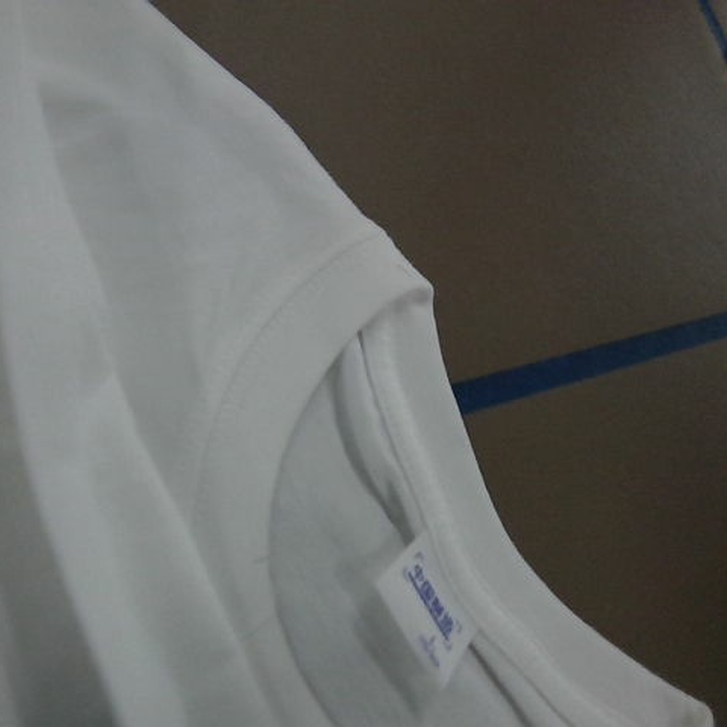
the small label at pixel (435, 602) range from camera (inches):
7.3
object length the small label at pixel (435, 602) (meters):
0.032
